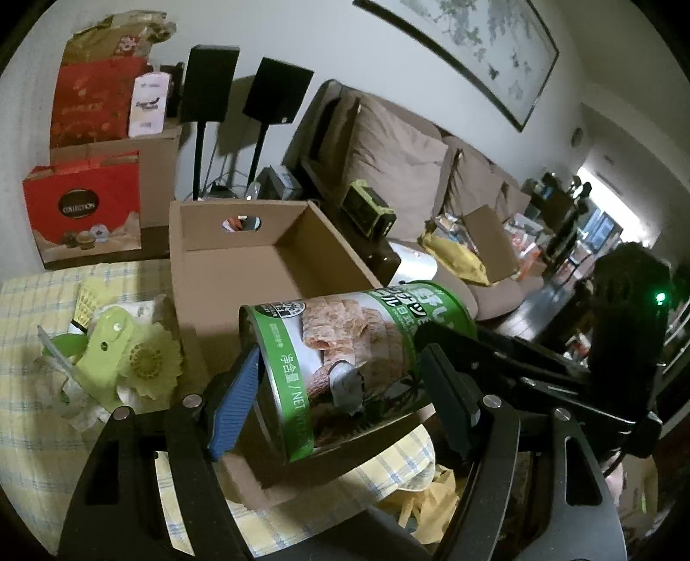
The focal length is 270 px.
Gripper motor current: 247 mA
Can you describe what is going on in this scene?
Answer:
A black gripper is holding a green and white can above an open cardboard box on a table with a checked cloth. Red packages and black speakers stand behind the table. A sofa with cushions and various clutter runs along the wall into the background.
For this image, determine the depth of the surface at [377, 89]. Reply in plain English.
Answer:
That's 999 millimetres.
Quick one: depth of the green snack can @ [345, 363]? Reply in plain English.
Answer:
About 114 millimetres.
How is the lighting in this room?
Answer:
The room is rather dim, with a bright area in the background on the right.
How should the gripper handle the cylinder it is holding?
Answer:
Keep a firm but gentle grip on its sides so that it neither slips nor gets dented, and lower it slowly before letting go.
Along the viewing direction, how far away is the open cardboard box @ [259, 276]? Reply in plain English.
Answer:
395 millimetres or so.
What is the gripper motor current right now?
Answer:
The gripper motor current is 247 mA.
